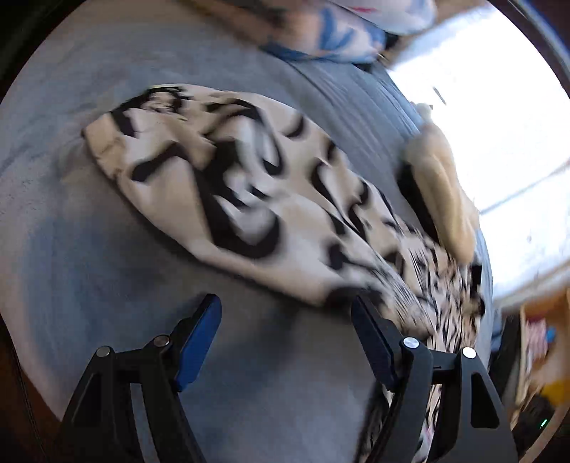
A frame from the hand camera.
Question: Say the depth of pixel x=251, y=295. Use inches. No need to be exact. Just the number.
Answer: 5

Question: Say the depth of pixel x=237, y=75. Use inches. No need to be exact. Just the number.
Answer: 9

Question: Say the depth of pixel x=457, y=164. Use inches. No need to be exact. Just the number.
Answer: 38

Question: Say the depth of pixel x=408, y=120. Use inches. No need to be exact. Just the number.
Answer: 25

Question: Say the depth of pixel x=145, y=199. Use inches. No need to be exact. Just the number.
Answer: 4

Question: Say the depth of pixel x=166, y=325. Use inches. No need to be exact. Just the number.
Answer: 4

